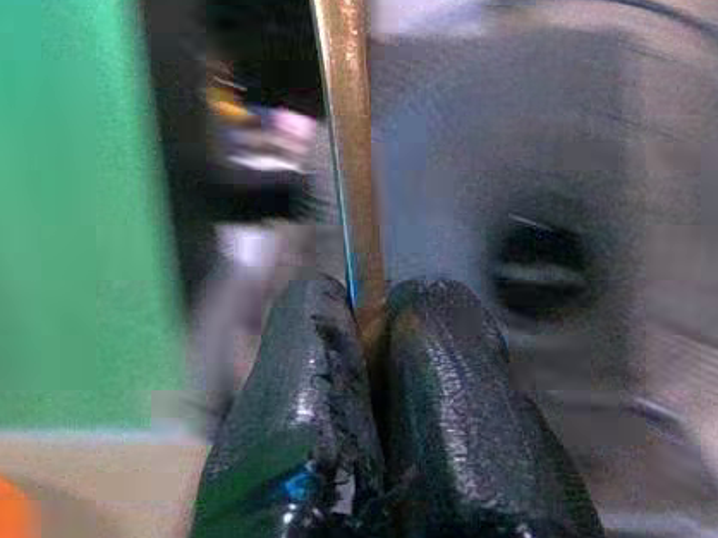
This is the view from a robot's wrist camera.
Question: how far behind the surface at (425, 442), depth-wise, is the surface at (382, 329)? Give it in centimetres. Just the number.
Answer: 2.3

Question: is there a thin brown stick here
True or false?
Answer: true

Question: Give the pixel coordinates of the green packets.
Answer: no green packets in this image

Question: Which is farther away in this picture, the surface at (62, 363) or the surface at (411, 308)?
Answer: surface at (62, 363)

